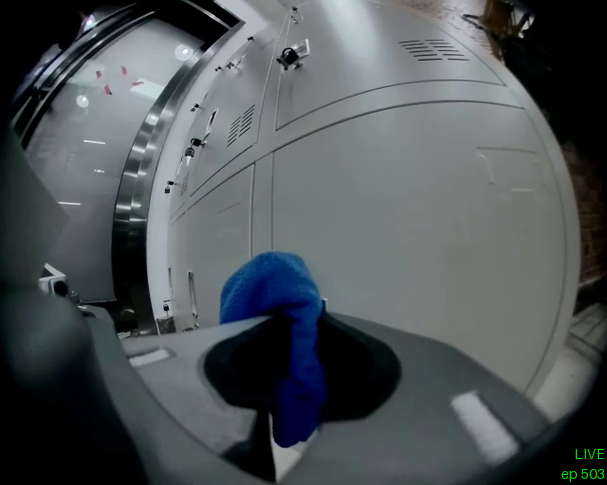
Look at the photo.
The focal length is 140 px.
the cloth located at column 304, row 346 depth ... 3.5 inches
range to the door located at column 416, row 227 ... 3.0 inches
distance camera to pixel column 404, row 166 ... 3.1 inches
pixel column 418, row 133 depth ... 2.8 inches
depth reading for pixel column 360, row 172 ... 3.8 inches
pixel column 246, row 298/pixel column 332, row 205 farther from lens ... Pixel column 332, row 205
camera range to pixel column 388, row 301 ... 3.3 inches
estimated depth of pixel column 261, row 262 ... 3.6 inches
